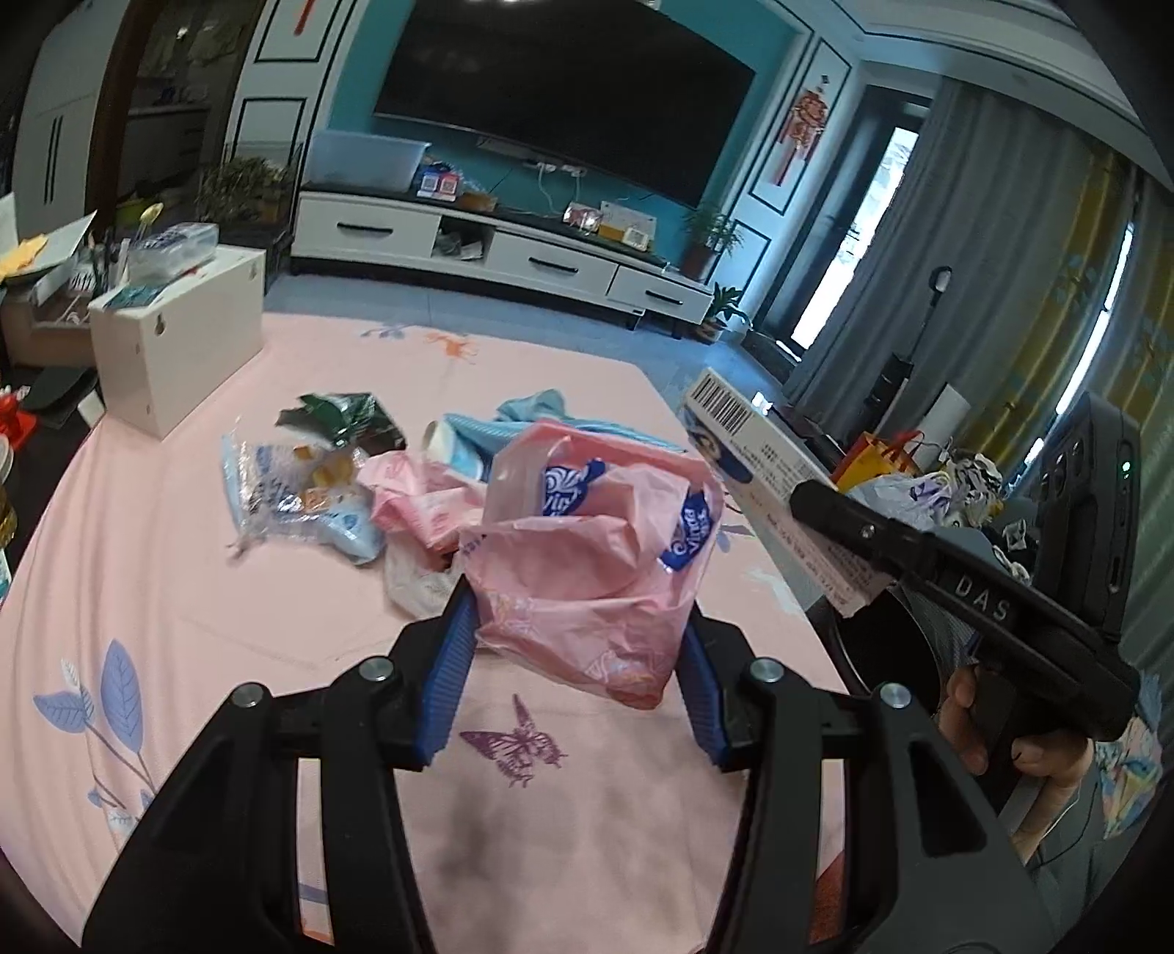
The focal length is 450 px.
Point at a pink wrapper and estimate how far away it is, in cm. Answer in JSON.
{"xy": [587, 565], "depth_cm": 9.8}
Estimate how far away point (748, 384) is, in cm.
233.3
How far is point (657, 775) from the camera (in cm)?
23.9
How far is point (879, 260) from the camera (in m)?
1.796
